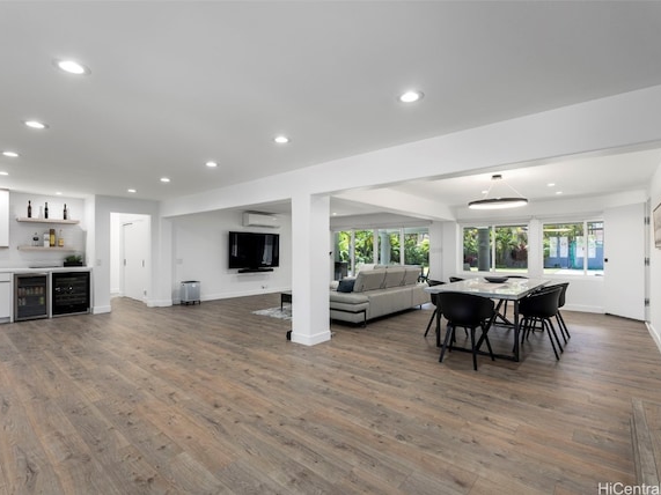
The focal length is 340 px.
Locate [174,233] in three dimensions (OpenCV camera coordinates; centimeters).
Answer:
(-375, -35, 798)

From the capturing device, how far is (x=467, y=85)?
7.68 feet

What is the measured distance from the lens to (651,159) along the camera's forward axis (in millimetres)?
4277

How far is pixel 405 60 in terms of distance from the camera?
6.68 ft

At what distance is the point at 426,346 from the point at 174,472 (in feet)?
11.3

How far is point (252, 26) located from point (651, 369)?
5.01 m

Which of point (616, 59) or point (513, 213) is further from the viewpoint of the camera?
point (513, 213)

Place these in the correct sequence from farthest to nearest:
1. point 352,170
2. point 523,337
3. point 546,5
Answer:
1. point 523,337
2. point 352,170
3. point 546,5

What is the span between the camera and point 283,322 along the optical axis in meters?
6.05

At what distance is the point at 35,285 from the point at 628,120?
8.64m

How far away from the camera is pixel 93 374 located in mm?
3448

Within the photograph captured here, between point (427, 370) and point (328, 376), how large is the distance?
3.57 feet

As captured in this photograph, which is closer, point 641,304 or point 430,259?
point 641,304

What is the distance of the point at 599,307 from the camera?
7125 mm

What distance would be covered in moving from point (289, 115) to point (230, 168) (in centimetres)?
207

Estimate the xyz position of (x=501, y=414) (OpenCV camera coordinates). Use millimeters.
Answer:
(1357, 1326, 2703)

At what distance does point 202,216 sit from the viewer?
27.9 ft

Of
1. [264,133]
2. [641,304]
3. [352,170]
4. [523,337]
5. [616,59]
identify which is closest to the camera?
[616,59]

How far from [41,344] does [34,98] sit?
366cm

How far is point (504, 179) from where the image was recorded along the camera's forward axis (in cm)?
537

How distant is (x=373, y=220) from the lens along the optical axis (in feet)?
32.9

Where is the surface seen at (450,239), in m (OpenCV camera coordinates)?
(3.14, -0.20, 8.87)

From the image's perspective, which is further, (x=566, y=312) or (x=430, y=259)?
(x=430, y=259)
